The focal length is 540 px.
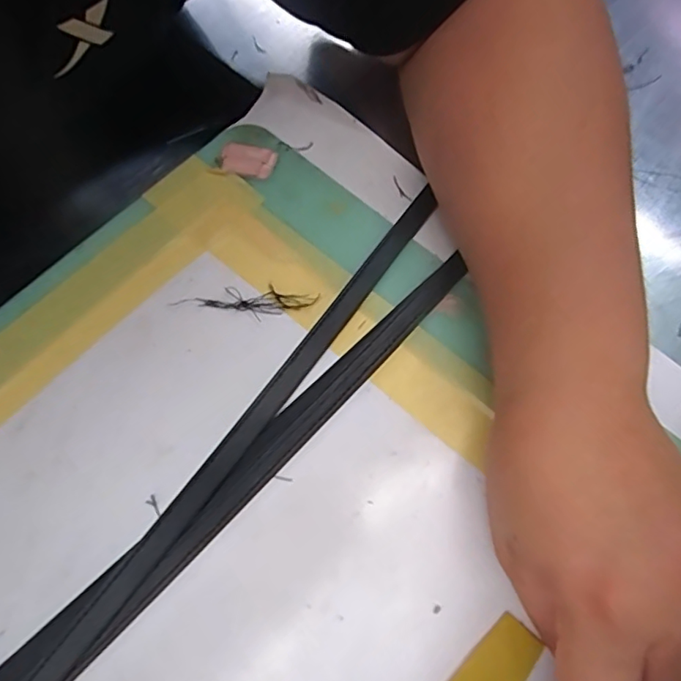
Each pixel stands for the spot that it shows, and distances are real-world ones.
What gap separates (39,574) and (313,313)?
175 mm

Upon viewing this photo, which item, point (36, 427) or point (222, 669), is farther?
point (36, 427)

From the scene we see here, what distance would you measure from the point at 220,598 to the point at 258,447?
2.61 inches

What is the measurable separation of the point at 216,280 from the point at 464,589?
19.5 cm

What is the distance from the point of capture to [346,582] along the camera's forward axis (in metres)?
0.240

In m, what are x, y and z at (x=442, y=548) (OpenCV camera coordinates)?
(0.046, 0.094, 0.243)

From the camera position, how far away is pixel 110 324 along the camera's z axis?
283 millimetres

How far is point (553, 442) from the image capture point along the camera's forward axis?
0.201m

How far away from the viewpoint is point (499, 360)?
24.8 centimetres

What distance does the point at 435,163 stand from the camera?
294mm

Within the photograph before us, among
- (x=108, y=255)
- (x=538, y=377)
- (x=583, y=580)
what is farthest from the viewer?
(x=108, y=255)

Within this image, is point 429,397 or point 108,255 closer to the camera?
point 429,397

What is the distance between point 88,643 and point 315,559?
0.325 feet

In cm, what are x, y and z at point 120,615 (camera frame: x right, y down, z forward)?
(-9.3, 11.6, 22.8)

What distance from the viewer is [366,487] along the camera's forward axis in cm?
25.3

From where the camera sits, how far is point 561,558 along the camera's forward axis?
7.20 inches

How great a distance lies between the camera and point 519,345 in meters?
0.234

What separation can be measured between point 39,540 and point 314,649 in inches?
5.27

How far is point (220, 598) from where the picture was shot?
23.4cm

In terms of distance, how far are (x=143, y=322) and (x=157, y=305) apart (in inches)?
0.45

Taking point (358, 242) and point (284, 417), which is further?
point (358, 242)

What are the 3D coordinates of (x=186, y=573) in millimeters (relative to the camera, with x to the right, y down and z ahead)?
(-67, 102, 236)

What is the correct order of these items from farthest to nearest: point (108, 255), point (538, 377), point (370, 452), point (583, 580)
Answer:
point (108, 255) > point (370, 452) > point (538, 377) > point (583, 580)
